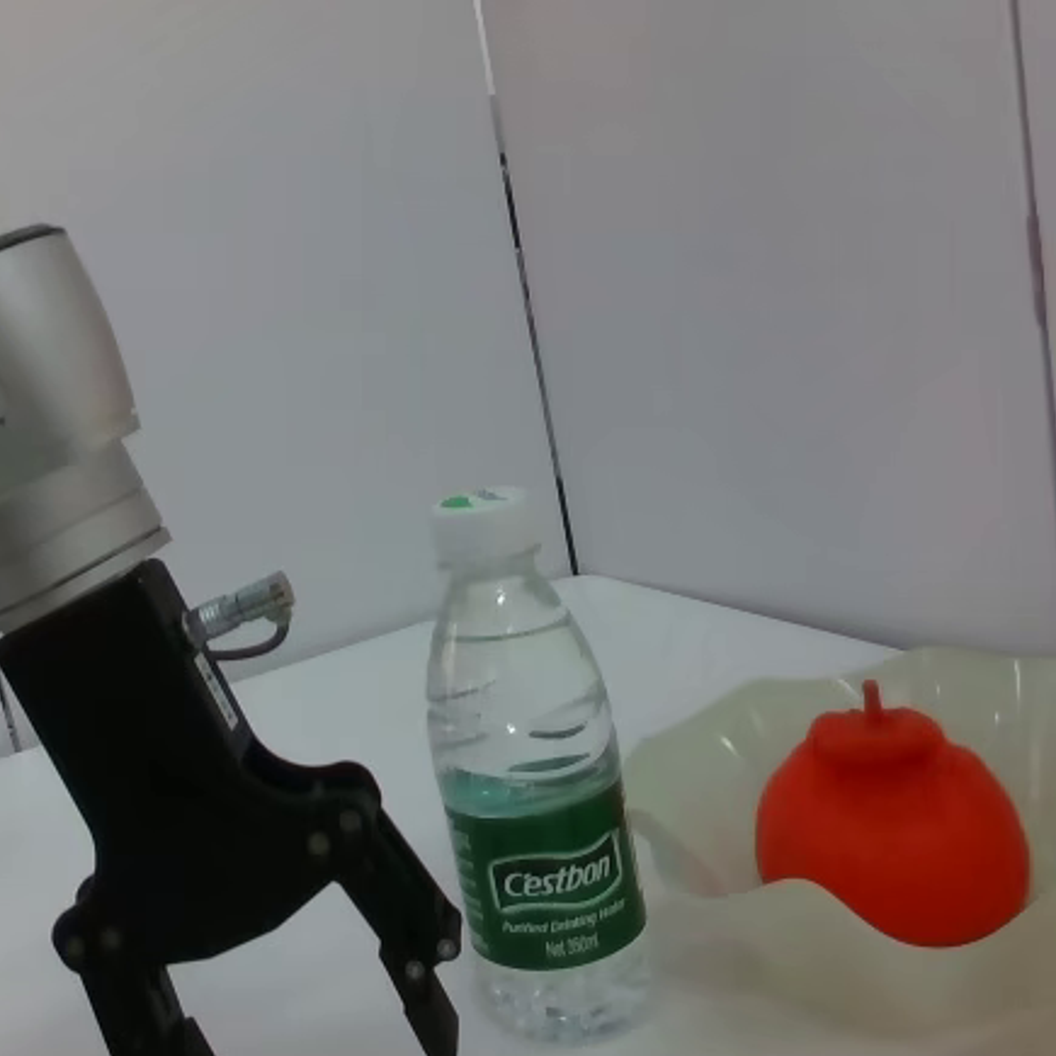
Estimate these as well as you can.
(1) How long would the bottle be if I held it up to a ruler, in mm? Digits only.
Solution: 178
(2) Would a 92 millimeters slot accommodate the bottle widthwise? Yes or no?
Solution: Yes.
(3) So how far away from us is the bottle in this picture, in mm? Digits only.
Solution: 455
